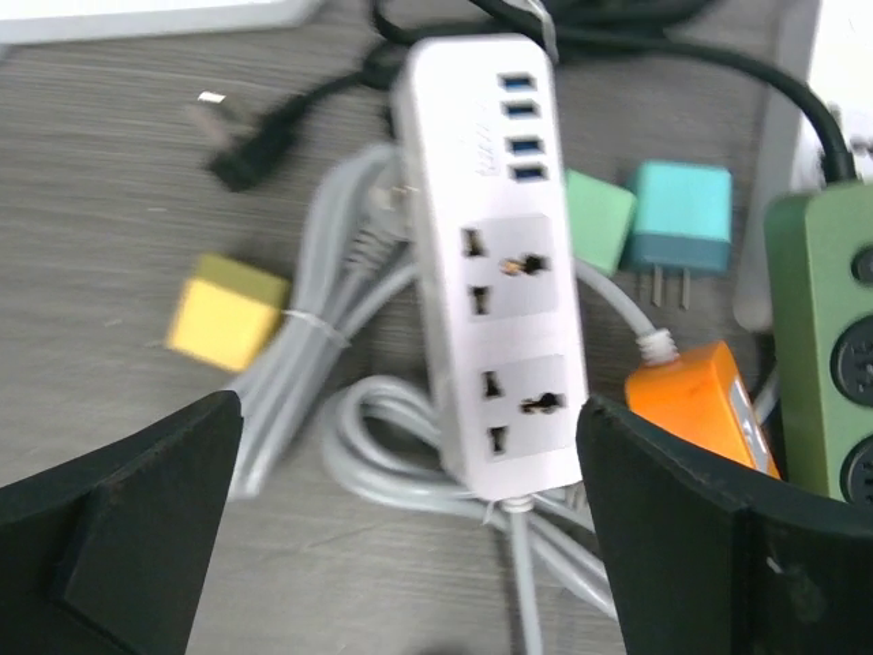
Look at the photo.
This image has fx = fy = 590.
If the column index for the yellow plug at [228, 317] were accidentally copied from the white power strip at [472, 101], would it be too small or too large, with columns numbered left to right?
too large

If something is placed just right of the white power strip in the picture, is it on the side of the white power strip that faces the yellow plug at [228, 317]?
no

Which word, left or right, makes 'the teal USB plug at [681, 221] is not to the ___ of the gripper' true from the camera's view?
left

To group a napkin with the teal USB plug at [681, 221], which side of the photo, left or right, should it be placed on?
right

